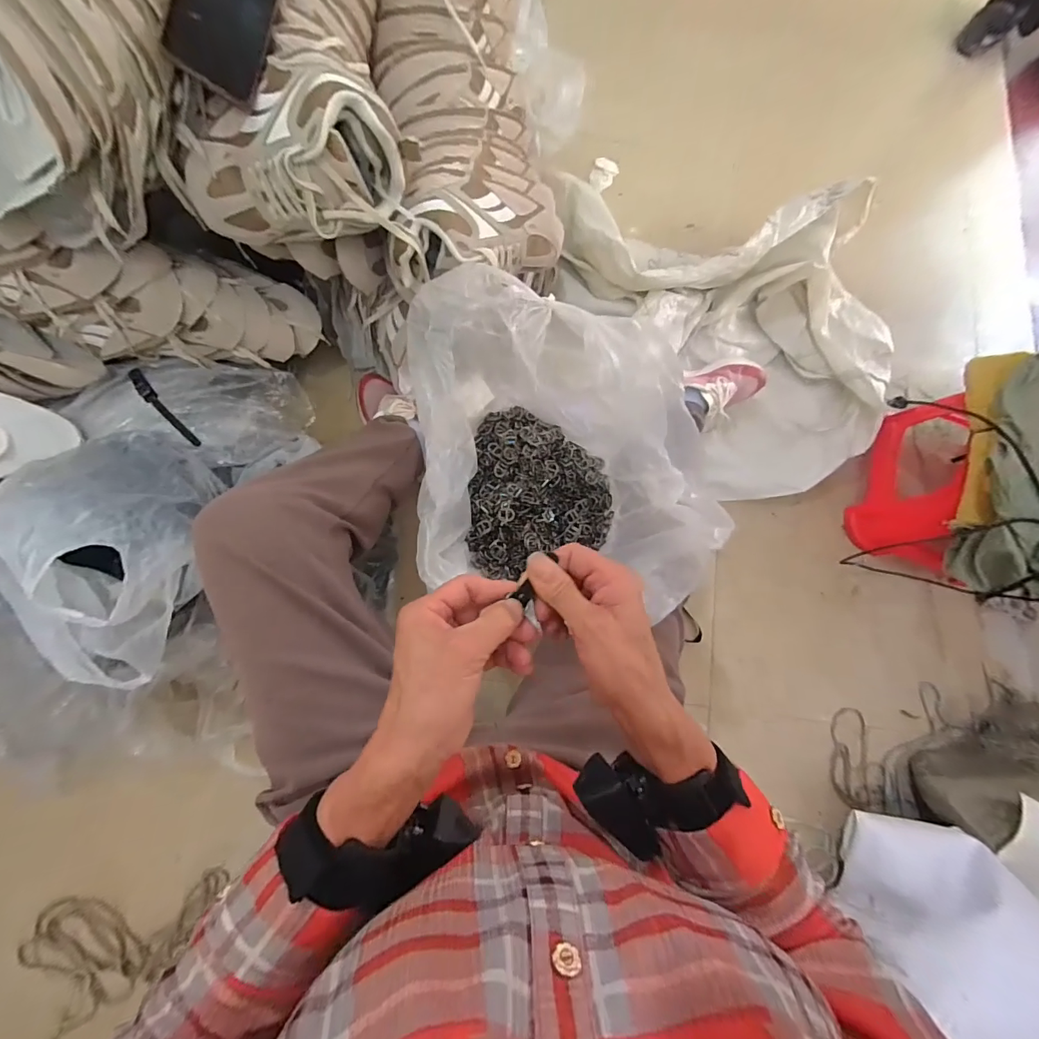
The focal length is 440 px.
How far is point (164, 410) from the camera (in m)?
0.61
